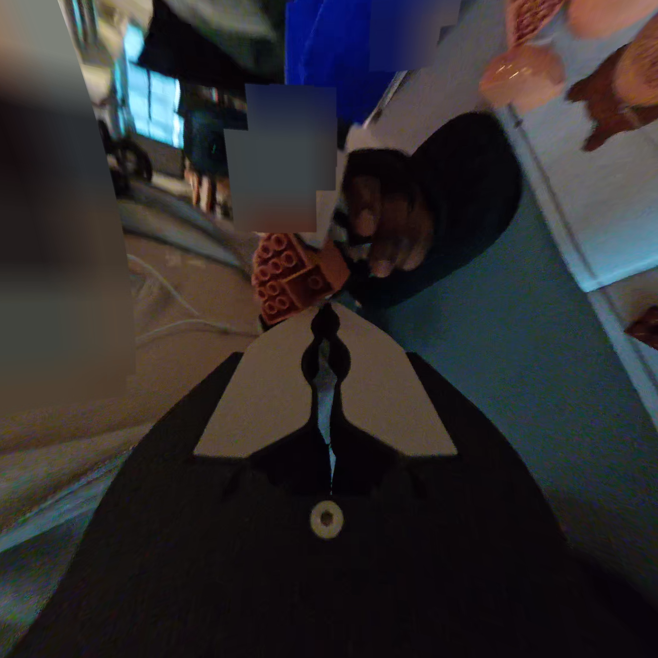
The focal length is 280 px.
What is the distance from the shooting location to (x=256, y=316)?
268mm

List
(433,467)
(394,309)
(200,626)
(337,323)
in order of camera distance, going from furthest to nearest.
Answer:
1. (394,309)
2. (337,323)
3. (433,467)
4. (200,626)

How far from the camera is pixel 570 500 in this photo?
150 millimetres

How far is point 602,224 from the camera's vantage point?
14.8cm

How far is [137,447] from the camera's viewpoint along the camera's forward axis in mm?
65

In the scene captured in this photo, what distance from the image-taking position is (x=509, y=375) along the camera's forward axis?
184 millimetres

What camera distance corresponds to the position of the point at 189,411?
74 millimetres

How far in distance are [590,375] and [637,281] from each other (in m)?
0.052

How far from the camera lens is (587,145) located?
16.0cm

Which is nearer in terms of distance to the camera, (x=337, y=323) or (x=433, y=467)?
(x=433, y=467)

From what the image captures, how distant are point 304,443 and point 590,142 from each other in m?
0.226

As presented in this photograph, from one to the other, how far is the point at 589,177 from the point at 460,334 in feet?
0.386

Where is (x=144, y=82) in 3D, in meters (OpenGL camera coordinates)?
(-2.588, 3.464, -3.878)

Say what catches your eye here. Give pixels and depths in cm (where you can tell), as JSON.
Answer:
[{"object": "brick-built pot", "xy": [285, 277], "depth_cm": 11.8}, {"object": "white cable", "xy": [167, 284]}]

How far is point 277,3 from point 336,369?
0.880m

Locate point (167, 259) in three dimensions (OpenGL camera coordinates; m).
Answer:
(-0.149, 0.063, -0.254)

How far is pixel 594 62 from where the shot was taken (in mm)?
163

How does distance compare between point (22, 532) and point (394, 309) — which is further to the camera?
point (394, 309)
